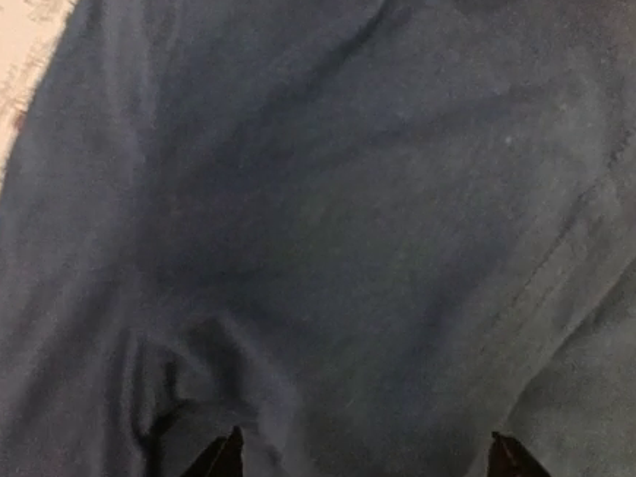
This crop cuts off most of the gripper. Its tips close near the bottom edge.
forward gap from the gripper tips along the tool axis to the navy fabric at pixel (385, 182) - 6.7 centimeters
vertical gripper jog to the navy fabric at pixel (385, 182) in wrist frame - 3.4 centimeters up
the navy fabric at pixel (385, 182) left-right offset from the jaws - 0.6 centimeters right
